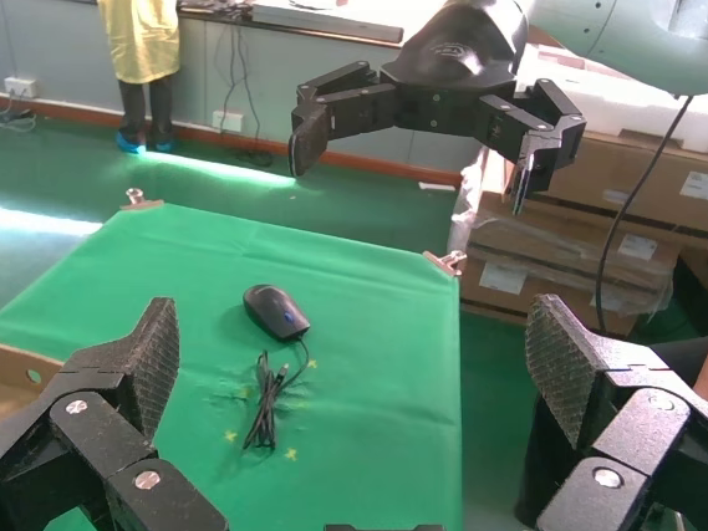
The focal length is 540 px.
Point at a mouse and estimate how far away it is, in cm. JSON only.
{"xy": [278, 311], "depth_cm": 72.5}
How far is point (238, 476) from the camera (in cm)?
52.1
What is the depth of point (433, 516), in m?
0.508
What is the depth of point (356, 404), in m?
0.620
